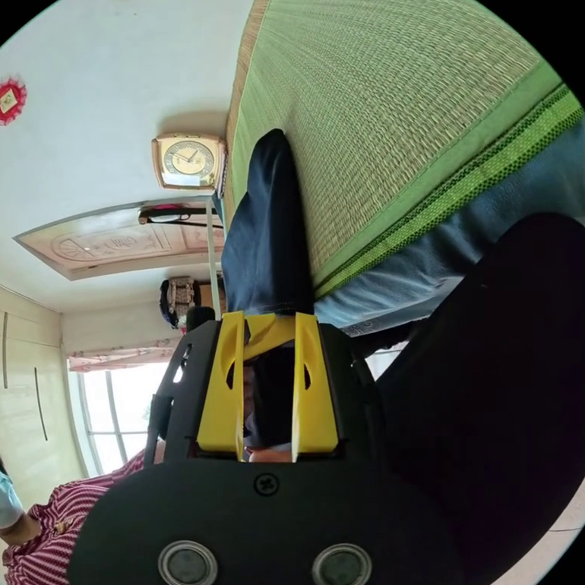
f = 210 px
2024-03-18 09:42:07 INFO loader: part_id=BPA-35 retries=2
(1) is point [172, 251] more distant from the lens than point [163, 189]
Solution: yes
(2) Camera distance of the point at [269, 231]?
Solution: 1.2 feet
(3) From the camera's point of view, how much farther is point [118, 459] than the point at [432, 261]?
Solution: 8.2 feet
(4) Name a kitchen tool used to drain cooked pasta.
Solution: A colander
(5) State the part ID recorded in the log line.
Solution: BPA-35
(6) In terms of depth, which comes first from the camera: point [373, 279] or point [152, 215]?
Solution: point [373, 279]
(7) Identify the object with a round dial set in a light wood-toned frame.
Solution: It is a clock.
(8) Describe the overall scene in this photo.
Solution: A black and yellow gripper holds dark fabric beside a surface covered with a green-edged woven mat, in a room with pale walls. A person in a striped top is partly visible at the lower left, near a bright window. The view is turned sideways, with a door and other furnishings in the background.
